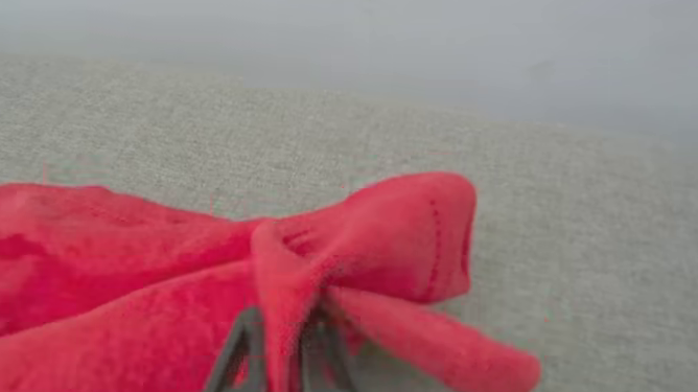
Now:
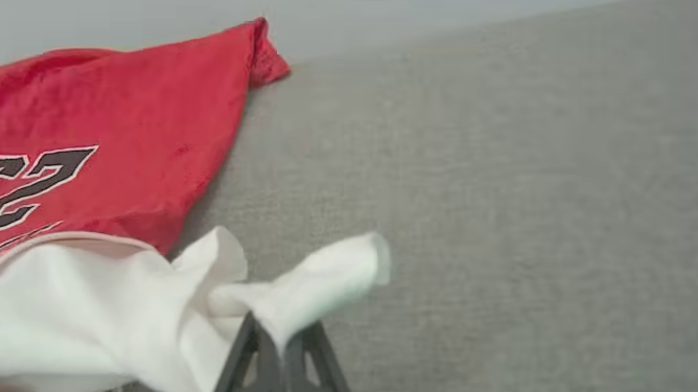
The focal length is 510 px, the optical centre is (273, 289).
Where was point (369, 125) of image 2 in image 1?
[693, 386]
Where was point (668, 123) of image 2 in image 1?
out of view
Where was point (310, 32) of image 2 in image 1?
[498, 55]
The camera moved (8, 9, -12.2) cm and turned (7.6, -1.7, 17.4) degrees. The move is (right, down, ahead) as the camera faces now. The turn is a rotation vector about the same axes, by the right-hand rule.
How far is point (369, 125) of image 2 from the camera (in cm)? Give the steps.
In image 1: (693, 386)
Lens distortion: too large to triangulate
Depth by eye ≈ 25.6 cm
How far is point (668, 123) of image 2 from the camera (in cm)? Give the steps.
In image 1: out of view, so can't triangulate
Depth by eye ≈ 21.4 cm
